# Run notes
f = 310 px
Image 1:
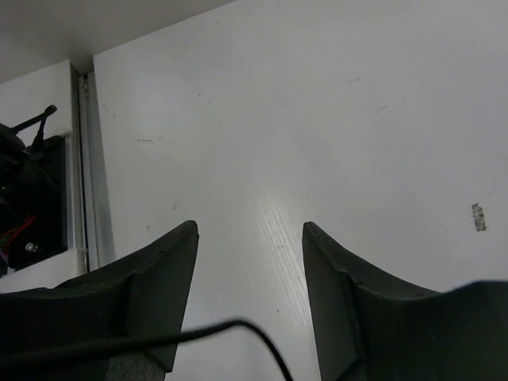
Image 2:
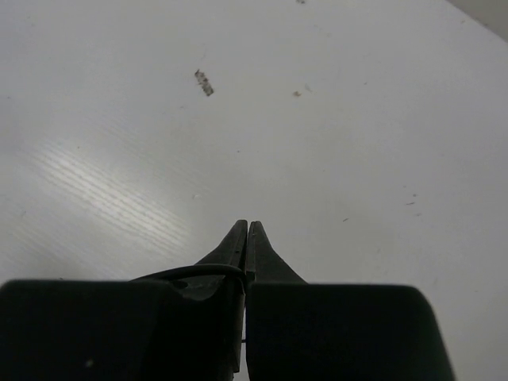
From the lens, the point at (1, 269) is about 25.3cm away.
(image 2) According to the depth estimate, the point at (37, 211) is 26.8cm from the camera.
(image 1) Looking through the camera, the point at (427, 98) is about 40.5cm away.
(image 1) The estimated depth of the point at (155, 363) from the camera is 9.2cm.
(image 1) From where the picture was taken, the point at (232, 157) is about 40.8cm away.
